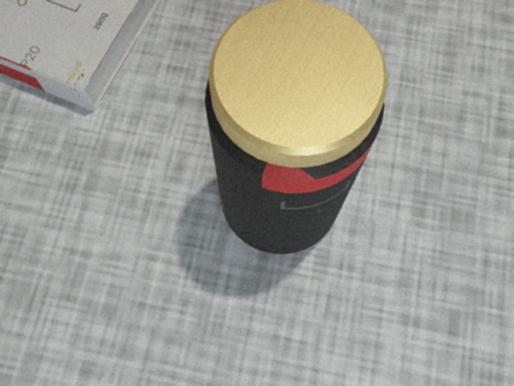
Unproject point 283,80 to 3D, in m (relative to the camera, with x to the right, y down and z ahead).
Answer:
(0.009, -0.041, 0.199)

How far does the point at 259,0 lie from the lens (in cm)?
38.6

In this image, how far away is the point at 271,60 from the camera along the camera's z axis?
0.202 meters

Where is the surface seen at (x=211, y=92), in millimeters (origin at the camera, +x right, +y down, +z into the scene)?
(-16, -36, 199)

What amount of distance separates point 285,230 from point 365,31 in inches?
4.15

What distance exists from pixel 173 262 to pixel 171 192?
43mm

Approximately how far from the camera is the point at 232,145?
0.210 m

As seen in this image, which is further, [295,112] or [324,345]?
[324,345]

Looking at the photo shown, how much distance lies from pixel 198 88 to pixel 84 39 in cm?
7.6

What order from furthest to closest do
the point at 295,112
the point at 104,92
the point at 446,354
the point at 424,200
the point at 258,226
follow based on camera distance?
the point at 104,92 → the point at 424,200 → the point at 446,354 → the point at 258,226 → the point at 295,112

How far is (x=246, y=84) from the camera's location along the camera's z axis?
0.199m

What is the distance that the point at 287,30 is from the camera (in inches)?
8.13

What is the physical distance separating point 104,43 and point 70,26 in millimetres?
25

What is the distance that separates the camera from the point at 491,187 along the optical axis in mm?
341

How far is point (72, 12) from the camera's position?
35.0cm

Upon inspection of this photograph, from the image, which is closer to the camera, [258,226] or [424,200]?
[258,226]

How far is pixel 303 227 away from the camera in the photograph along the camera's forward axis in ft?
0.884

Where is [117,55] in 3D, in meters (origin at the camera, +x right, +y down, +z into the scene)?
(-0.091, -0.089, 0.361)

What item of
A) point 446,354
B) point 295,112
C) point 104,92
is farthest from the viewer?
point 104,92

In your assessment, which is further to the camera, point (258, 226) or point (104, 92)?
point (104, 92)

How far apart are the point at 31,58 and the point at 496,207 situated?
0.975 ft

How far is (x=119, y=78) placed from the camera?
364 mm

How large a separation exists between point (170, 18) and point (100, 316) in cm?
20.2
